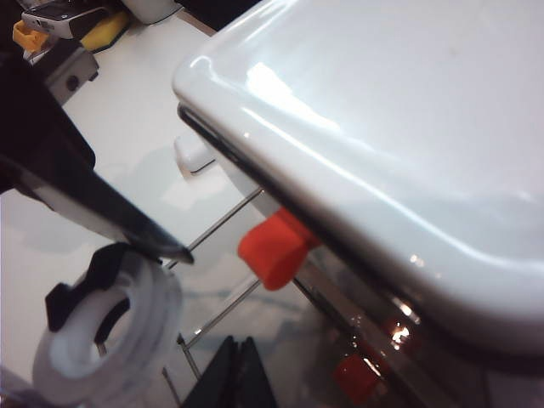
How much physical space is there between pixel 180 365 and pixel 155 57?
1.831 feet

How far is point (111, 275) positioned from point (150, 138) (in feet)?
1.233

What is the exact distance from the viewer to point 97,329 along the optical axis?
121 millimetres

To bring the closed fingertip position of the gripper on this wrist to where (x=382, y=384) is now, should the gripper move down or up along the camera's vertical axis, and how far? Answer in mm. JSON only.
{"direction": "down", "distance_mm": 50}

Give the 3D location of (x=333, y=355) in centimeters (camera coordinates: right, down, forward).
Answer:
(3.1, 8.3, 21.0)

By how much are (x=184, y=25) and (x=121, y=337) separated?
27.69 inches

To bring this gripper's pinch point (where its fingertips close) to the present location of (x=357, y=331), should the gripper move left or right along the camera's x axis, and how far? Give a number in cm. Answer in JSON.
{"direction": "right", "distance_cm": 5.3}

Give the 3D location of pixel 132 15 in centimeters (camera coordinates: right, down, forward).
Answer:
(-32.7, -42.3, 87.9)

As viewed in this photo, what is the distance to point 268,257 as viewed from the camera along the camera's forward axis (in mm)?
99

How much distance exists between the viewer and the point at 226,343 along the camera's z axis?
93 millimetres

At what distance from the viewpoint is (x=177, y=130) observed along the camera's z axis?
45.4 centimetres

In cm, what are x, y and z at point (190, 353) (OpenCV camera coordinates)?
(-5.5, 9.6, 24.7)

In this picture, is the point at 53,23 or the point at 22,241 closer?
the point at 22,241

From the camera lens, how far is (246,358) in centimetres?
8.9

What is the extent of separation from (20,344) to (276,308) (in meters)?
0.227

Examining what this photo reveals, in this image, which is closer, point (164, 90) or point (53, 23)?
point (164, 90)

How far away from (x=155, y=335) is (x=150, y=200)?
286mm

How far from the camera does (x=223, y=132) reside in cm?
10.4

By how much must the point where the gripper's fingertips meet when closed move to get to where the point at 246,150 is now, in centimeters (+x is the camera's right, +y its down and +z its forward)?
(0.1, -5.0, 0.1)

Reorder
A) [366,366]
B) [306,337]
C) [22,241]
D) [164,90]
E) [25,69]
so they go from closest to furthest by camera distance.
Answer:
1. [25,69]
2. [366,366]
3. [306,337]
4. [22,241]
5. [164,90]

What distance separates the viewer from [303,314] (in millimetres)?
234

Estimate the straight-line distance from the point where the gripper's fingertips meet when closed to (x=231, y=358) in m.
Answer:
0.004

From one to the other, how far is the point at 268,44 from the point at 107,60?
755 millimetres

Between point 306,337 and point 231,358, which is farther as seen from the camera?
point 306,337

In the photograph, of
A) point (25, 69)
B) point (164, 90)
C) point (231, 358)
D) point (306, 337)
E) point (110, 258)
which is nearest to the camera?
point (231, 358)

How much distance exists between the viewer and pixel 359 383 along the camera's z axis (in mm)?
185

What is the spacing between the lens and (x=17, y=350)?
31.3 cm
